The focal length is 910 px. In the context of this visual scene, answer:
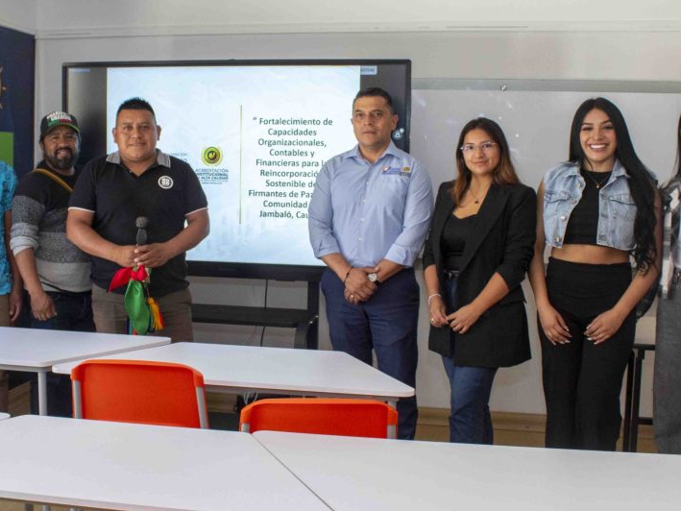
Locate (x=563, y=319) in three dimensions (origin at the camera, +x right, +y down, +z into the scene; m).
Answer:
(0.78, 0.23, 3.27)

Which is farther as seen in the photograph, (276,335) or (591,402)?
(276,335)

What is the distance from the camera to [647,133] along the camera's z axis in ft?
15.9

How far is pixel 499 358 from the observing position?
132 inches

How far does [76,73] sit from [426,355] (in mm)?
2471

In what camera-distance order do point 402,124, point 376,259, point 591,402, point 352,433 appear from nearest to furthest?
point 352,433 → point 591,402 → point 376,259 → point 402,124

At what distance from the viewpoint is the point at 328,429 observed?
2.31 meters

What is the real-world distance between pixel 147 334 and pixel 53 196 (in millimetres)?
810

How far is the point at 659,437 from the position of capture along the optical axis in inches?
130

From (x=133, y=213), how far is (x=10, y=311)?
880mm

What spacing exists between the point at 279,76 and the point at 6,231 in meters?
1.59

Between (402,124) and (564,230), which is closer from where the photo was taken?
(564,230)

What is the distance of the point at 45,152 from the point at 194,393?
209cm

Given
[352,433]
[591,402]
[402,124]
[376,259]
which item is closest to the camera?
[352,433]

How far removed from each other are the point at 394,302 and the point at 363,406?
1564 mm

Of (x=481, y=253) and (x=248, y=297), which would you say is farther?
(x=248, y=297)

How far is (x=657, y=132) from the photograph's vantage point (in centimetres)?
483

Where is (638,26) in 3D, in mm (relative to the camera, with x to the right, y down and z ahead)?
(1537, -1186, 4829)

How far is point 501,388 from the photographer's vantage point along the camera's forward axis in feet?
16.7

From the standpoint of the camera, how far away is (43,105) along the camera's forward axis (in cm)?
532

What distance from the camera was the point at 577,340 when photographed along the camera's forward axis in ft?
10.8

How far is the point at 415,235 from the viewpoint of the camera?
12.4 ft

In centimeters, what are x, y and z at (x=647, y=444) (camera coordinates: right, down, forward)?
(164, 101, 500)
